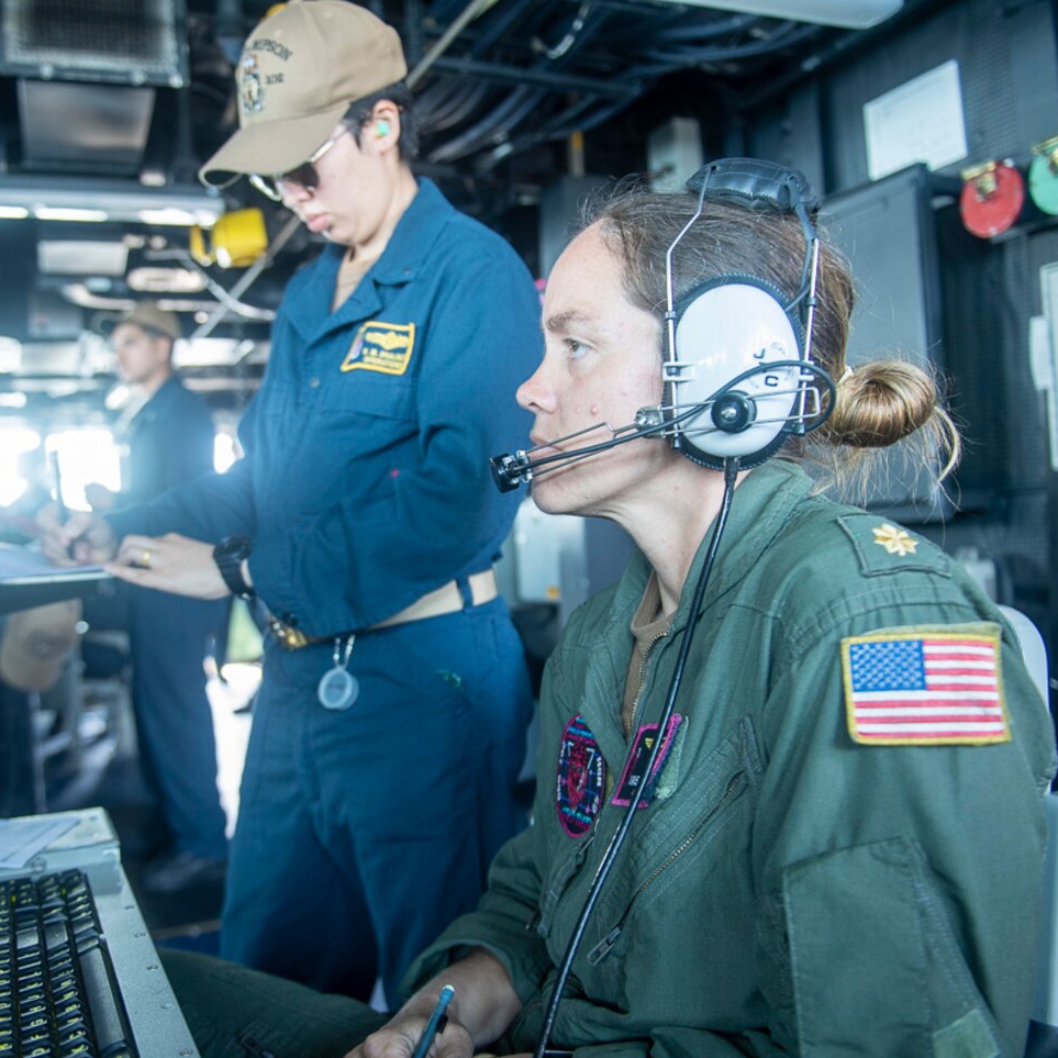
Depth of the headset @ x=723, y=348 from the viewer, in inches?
30 inches

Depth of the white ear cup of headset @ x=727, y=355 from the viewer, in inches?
30 inches

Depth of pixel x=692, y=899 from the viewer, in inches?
27 inches

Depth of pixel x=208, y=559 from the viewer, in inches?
48 inches

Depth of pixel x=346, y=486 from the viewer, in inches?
46 inches

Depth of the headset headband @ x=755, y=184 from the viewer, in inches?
31 inches

